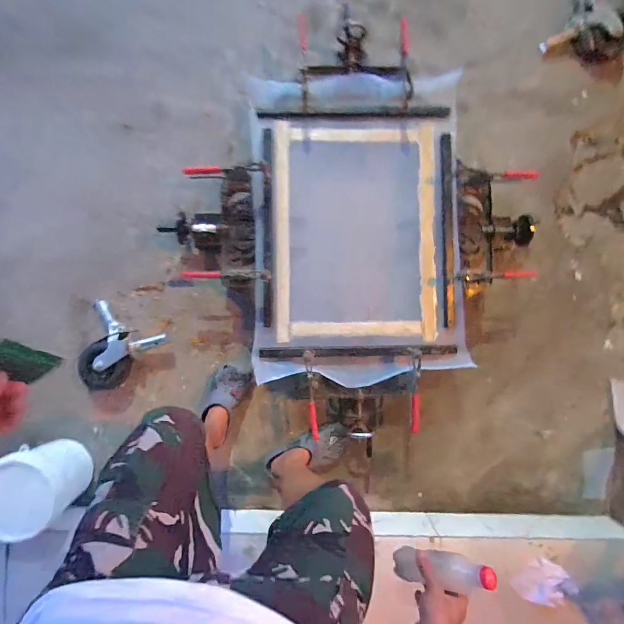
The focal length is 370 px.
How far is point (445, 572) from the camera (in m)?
0.602
